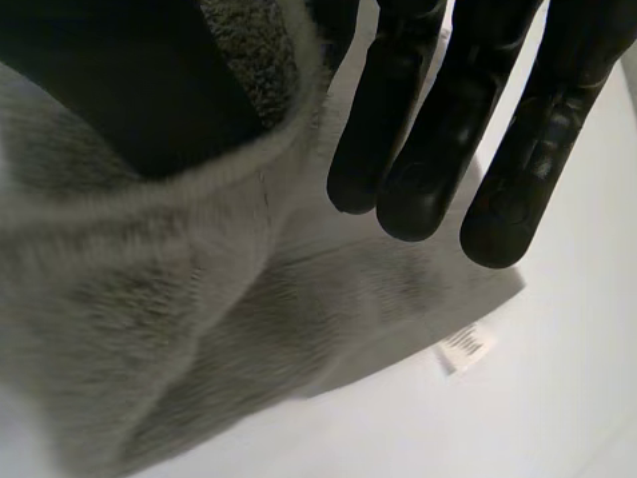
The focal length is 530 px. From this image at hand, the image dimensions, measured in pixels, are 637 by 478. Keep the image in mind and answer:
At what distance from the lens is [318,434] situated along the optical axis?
24.4 centimetres

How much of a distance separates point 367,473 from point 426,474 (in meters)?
0.044

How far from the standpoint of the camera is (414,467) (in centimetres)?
27.7

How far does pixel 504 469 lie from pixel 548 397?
69mm

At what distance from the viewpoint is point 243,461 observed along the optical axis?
0.722ft

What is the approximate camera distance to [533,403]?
0.351 m

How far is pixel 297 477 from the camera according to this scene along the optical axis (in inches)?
9.18

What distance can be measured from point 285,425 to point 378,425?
5.8 centimetres

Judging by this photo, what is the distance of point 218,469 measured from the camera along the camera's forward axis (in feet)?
0.700

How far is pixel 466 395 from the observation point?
0.313m

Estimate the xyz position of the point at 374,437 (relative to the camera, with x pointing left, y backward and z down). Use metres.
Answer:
(-0.029, -0.264, 0.101)

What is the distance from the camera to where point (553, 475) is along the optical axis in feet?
1.154

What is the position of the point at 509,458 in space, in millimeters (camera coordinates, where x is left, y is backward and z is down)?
(-122, -326, 140)

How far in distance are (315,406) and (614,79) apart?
54.7 centimetres

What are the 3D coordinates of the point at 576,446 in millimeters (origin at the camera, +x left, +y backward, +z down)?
(-190, -376, 153)

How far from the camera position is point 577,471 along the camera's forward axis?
372 mm
